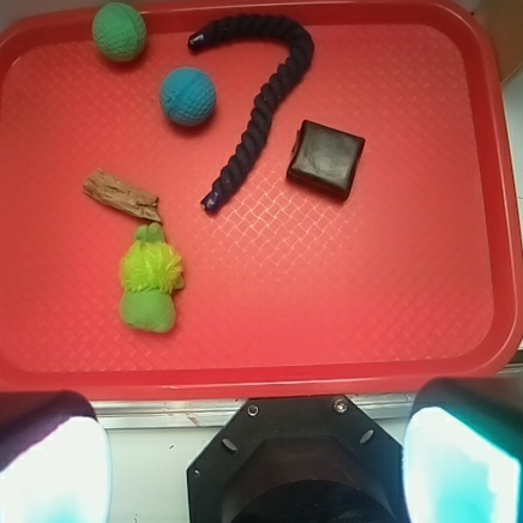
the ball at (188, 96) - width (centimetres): 4
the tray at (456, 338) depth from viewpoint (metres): 0.28
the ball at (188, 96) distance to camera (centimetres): 27
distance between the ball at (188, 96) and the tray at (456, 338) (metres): 0.25
